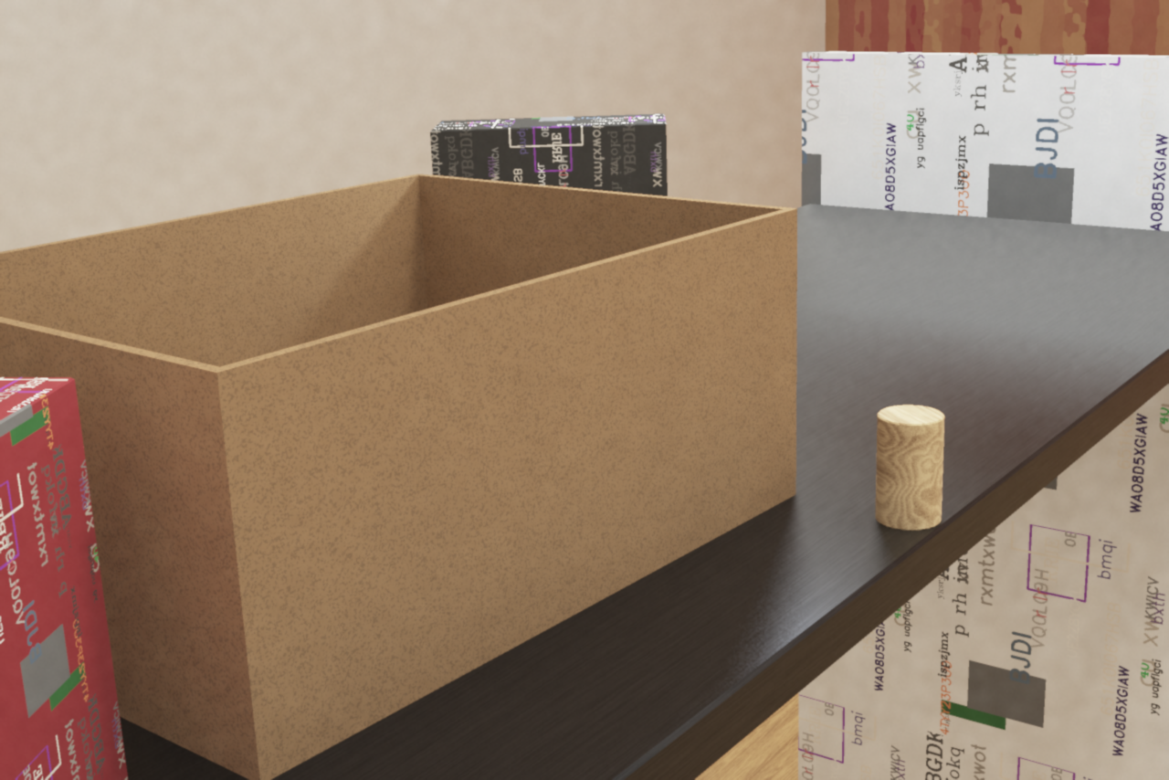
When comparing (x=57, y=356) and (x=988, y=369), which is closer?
(x=57, y=356)

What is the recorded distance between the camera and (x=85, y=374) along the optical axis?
61.3 cm

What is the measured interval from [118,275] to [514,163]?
299 millimetres

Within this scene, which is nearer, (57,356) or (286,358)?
(286,358)

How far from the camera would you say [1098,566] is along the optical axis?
1.771 m

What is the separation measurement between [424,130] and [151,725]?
13.081 feet

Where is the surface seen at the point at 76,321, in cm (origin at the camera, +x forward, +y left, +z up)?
(84.2, 28.1, 3.8)

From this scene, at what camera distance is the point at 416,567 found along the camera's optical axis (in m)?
0.654

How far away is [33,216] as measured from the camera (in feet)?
12.941

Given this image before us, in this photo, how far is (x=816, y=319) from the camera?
51.50 inches

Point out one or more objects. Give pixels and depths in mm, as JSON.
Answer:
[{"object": "cylinder", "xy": [909, 467], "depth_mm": 827}]

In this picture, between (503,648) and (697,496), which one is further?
(697,496)

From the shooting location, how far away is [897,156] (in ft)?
5.880

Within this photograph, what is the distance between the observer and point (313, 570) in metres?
0.608

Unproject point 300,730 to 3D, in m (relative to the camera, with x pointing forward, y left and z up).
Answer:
(0.616, 0.115, -0.138)

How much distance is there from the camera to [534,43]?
4.663 m

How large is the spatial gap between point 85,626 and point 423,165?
4.059 m

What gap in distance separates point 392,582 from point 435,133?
47.2 cm
